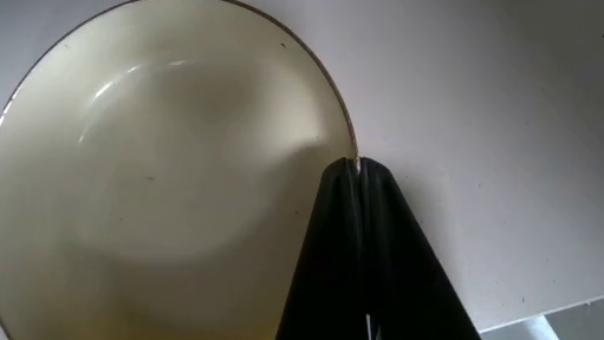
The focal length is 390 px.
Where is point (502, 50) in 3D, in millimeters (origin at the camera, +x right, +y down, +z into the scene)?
(93, -56, 174)

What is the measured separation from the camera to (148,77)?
18.8 centimetres

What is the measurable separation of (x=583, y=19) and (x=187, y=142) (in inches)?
7.53

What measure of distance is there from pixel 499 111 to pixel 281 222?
11.1 cm

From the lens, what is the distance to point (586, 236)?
15.5 centimetres

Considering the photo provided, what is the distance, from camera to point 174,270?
18.2cm

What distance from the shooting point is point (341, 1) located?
7.57 inches

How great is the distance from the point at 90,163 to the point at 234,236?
7.8 centimetres

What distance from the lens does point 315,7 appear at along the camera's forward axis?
194 mm

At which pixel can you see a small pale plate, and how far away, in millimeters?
(163, 181), 187 millimeters

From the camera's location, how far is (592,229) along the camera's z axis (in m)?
0.155

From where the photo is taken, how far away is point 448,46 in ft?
0.589

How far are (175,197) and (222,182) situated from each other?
0.024m

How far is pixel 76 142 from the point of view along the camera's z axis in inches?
7.49

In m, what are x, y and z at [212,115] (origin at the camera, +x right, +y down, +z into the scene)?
(-0.042, -0.026, 0.184)
